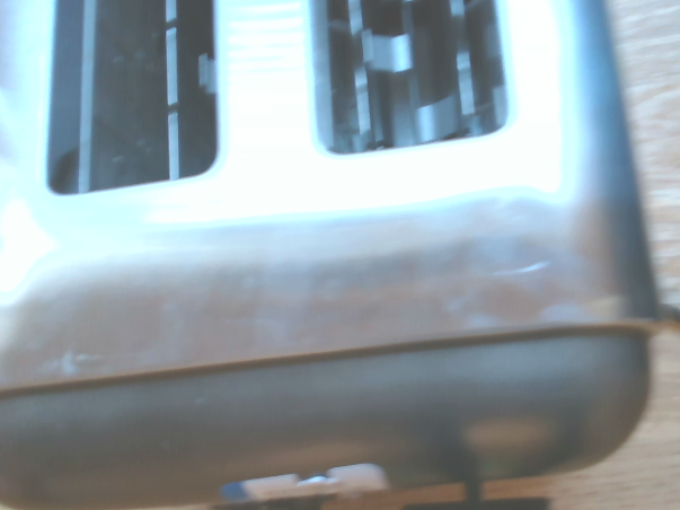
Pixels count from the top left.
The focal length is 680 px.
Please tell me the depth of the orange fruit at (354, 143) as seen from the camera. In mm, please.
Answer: I can't spot any orange fruit.
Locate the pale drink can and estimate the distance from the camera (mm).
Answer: No pale drink can in view, so I can't say.
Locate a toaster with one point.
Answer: (320, 279)
